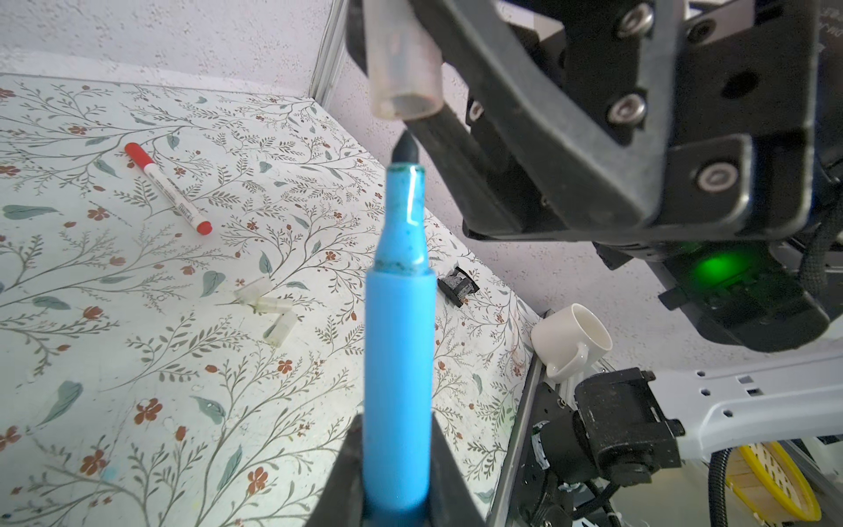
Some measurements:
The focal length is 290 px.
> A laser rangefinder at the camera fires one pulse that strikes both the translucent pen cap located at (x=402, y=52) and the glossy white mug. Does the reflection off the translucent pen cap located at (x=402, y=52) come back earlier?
yes
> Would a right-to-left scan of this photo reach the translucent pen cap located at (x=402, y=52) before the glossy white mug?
no
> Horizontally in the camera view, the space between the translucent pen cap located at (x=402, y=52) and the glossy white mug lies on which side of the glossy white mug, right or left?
left
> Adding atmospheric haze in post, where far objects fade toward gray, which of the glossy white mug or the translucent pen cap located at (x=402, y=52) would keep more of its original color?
the translucent pen cap
